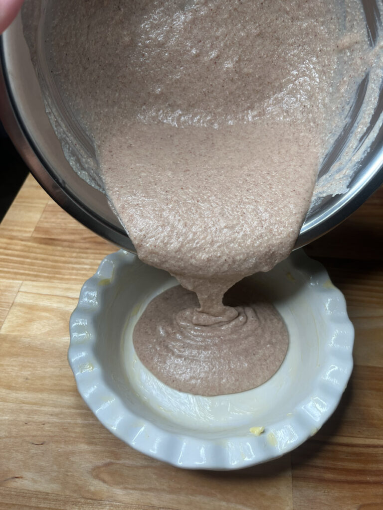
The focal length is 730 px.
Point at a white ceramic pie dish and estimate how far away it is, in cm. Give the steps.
Pixel: (217, 415)
Opposite edges: (70, 364), (349, 374)
Span in the image = sqrt((349 - 70)^2 + (374 - 364)^2) = 279 px
True span ≈ 26.0 cm
Depth = focal length * true span / span in the image = 730 * 26.0 / 279 = 68.0 cm
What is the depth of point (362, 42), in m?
0.64
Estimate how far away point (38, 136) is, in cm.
58.9
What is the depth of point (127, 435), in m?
0.61
